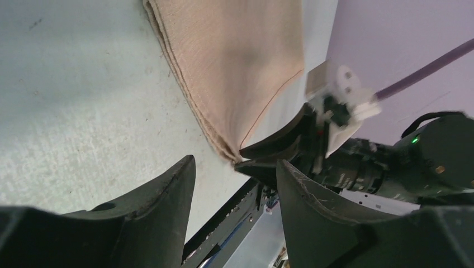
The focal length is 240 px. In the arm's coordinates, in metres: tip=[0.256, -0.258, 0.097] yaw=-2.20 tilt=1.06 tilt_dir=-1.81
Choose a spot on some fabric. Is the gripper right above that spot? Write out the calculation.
Fabric: pixel (231, 40)
Going straight down, the gripper lands at: (138, 127)
Error right in the image ≈ 0.132 m
Error up in the image ≈ 0.046 m
Image right, in the arm's axes = (cos(yaw), sin(yaw)) = (cos(-2.20), sin(-2.20)) = (-0.589, -0.808)
Image up, in the arm's axes = (-sin(yaw), cos(yaw)) = (0.808, -0.589)
Move = error right × image right + error up × image up = 0.132 × (-0.589, -0.808) + 0.046 × (0.808, -0.589) = (-0.041, -0.134) m
New position = tip + move = (0.256, -0.258) + (-0.041, -0.134) = (0.215, -0.392) m
Length of the move = √((-0.041)² + (-0.134)²) = 0.140 m
Lined up (within 0.02 m)? 0.140 ≥ 0.02, so no
